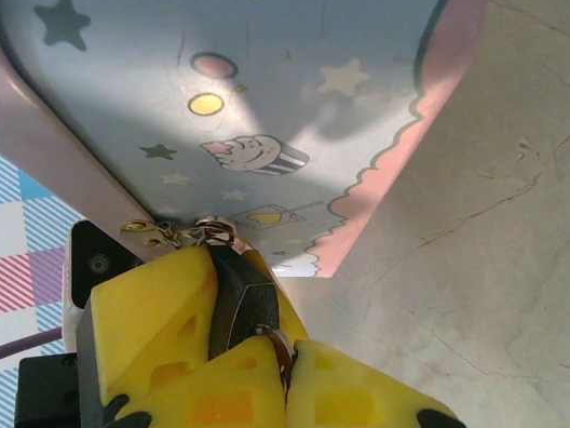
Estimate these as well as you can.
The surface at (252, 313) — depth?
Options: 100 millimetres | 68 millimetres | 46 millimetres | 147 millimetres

100 millimetres

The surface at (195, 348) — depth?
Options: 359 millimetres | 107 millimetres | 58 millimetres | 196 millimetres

107 millimetres

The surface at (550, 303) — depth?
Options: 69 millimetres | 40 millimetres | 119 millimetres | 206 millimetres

119 millimetres

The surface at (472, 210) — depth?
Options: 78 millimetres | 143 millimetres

143 millimetres

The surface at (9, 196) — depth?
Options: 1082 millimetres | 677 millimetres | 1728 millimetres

677 millimetres

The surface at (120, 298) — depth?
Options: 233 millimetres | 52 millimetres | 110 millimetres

110 millimetres

